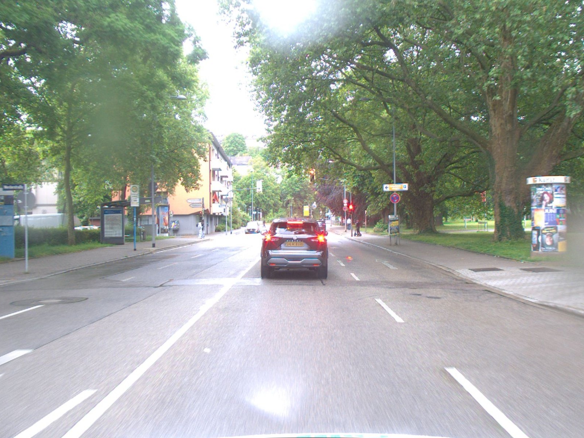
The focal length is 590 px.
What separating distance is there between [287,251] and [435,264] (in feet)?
26.7

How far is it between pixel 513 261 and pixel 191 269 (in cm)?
1115

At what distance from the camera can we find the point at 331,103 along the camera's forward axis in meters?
37.7

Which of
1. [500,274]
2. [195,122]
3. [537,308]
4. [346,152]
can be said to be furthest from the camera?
[346,152]

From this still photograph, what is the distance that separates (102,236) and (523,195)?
30442mm

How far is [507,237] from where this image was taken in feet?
91.6

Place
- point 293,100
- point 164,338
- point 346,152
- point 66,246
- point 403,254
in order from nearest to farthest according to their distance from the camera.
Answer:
1. point 164,338
2. point 403,254
3. point 66,246
4. point 293,100
5. point 346,152

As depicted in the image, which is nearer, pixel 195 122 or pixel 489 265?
pixel 489 265

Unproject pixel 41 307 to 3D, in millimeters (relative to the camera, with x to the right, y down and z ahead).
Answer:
(-4686, 1577, 11222)

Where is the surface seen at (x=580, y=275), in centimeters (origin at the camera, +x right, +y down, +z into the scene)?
(780, 144, 1567)

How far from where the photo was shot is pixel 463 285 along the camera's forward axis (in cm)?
1489

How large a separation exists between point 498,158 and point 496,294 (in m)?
17.2

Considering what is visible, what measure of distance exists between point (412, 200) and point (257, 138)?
1313cm

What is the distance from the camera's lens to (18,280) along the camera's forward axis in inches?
707

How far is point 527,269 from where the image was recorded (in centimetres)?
1797

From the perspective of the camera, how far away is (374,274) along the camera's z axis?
17.6 metres

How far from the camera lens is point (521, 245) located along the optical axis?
83.1 feet

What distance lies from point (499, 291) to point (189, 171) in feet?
104

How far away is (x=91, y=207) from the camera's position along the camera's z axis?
152 ft

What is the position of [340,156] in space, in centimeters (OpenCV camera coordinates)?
(405, -502, 4912)

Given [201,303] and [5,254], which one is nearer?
[201,303]

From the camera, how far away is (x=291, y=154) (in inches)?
1909

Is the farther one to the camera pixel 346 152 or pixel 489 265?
pixel 346 152
